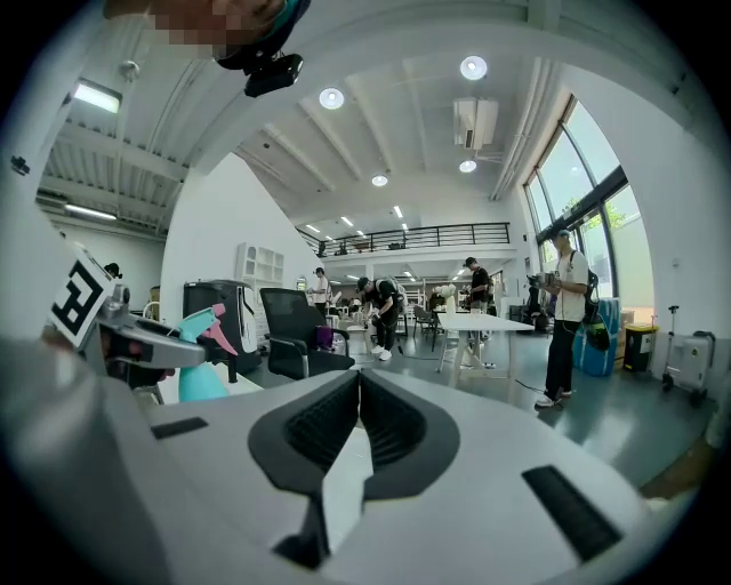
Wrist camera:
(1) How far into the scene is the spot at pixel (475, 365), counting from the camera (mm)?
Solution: Its depth is about 1067 millimeters.
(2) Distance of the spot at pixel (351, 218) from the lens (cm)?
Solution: It's about 735.8 centimeters away.
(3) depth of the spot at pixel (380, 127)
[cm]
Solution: 386.3 centimeters.
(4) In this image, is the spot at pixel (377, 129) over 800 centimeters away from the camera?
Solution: No
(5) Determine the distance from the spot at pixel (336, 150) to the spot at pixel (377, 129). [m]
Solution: Best guess: 1.600 meters.
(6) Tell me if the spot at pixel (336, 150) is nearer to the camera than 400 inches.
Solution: Yes
